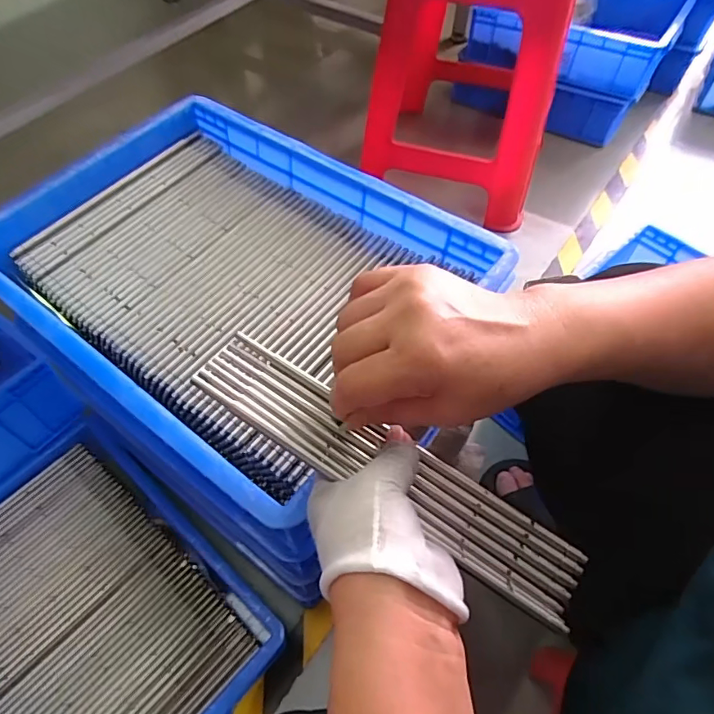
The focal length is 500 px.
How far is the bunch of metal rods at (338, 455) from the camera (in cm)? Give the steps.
Edge pixels: (214, 353), (571, 596)
Physical span ≈ 25.8 cm
Span in the image = √((571 - 214)² + (596 - 353)²) = 432 px
Depth = focal length · physical span / span in the image = 500 · 25.8 / 432 = 29.9 cm
